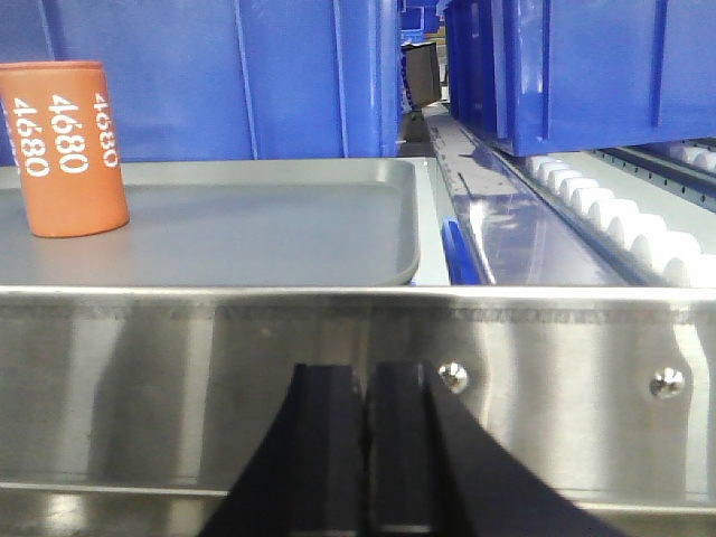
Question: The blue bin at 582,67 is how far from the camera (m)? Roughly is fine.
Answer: Around 0.48 m

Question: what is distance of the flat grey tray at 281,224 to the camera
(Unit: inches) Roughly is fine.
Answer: Around 12 in

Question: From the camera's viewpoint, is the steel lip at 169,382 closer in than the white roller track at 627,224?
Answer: Yep

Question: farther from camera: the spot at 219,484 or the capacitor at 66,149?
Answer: The capacitor at 66,149

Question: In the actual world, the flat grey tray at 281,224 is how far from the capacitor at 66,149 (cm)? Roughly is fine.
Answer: Around 11 cm

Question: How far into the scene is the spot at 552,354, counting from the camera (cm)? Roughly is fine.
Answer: Around 16 cm

